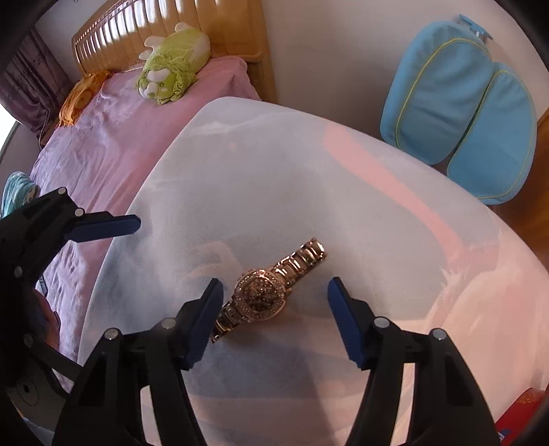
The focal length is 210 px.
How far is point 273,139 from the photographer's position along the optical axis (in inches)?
6.33

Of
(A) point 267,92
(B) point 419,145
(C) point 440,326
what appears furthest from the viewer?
(A) point 267,92

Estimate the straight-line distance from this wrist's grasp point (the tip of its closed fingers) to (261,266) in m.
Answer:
0.017

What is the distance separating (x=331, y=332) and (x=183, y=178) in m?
0.160

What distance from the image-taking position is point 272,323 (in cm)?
12.2

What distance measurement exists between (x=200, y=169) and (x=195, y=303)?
0.364 ft

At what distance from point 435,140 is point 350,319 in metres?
0.490

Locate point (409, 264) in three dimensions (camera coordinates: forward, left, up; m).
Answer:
(0.122, -0.091, -0.025)

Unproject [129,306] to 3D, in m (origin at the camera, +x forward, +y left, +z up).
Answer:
(0.132, 0.121, -0.064)

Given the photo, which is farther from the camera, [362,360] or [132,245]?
[132,245]

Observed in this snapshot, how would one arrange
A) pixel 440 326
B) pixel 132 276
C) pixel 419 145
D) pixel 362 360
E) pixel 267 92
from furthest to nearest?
pixel 267 92
pixel 419 145
pixel 132 276
pixel 440 326
pixel 362 360

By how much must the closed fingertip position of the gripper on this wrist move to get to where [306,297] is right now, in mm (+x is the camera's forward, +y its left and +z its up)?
(-5, -17, -6)

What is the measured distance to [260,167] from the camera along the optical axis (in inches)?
6.07

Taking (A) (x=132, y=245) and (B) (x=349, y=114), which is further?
(B) (x=349, y=114)

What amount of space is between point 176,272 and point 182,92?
617mm

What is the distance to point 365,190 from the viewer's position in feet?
0.461

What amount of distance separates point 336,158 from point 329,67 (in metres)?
0.723

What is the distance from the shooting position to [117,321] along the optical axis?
0.423ft

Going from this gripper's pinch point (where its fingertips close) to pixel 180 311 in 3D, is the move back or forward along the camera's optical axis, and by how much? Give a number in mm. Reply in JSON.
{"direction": "back", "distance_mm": 46}

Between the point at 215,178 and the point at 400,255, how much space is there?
146mm

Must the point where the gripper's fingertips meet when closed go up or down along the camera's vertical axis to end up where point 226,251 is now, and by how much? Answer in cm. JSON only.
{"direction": "up", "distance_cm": 2.1}

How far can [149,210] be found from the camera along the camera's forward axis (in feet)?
0.508

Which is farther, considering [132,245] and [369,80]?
[369,80]

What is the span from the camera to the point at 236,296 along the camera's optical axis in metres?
0.120

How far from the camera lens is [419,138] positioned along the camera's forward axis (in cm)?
36.1

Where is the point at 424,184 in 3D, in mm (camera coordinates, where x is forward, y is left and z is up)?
(137, -119, 35)

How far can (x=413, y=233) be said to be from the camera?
0.128m
